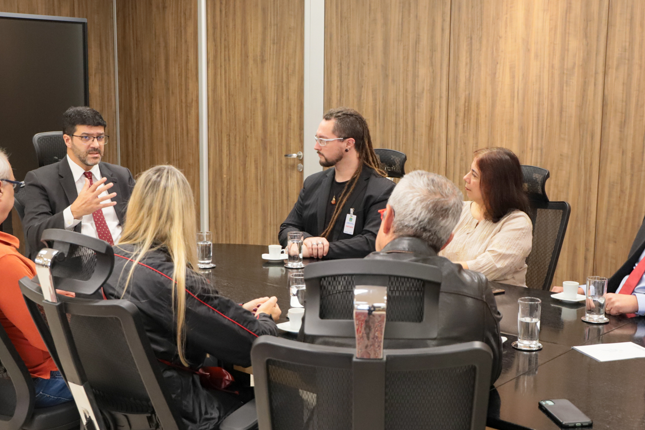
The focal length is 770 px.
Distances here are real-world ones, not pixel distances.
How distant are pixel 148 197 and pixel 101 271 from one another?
49cm

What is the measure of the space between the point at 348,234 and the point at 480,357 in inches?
102

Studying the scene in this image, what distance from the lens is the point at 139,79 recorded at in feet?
23.5

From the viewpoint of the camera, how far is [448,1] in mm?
5348

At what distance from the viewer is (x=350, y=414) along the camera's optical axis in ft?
4.93

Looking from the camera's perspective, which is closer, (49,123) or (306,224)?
(306,224)

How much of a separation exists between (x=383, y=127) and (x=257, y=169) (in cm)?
133

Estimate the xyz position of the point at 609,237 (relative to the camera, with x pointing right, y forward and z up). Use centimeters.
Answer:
(181, 481, -14)

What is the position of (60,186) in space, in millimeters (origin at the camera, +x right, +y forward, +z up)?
(-1348, 3970, 144)

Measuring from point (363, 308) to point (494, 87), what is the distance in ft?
13.9

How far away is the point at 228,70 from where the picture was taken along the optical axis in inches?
260

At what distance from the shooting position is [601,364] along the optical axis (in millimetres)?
2205

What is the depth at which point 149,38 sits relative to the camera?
7.01m

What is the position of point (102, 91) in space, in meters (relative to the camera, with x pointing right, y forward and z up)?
(-2.05, 7.17, 1.15)

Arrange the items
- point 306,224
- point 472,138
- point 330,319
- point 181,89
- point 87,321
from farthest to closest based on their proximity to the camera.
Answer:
point 181,89 → point 472,138 → point 306,224 → point 87,321 → point 330,319

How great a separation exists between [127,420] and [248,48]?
487cm

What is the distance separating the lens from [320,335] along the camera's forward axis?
1.65 m

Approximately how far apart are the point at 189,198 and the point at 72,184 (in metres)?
1.97

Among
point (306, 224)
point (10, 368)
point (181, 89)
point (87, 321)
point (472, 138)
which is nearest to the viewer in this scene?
point (87, 321)

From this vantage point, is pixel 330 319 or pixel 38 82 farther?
pixel 38 82

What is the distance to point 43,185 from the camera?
395cm

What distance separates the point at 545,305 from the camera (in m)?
2.88

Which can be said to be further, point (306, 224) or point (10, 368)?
point (306, 224)
